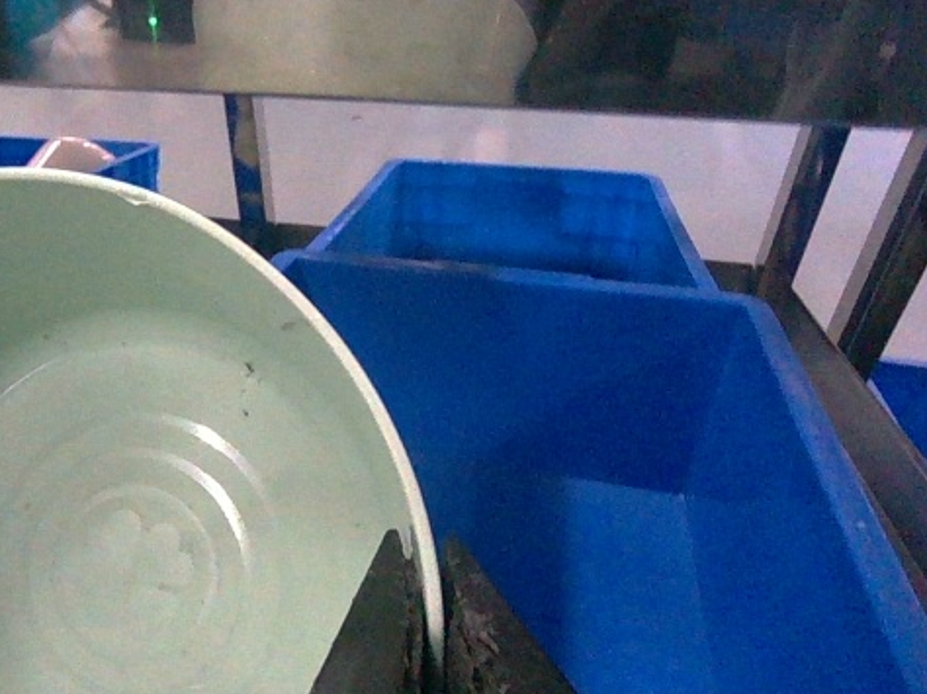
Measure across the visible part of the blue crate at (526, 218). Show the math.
Real size ≈ 31.9 cm
Endpoints: (353, 203), (686, 232)
Size in pixels = √((686 − 353)² + (232 − 203)²) = 334 px
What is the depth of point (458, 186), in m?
0.969
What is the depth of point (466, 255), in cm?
99.2
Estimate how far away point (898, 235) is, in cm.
84.5
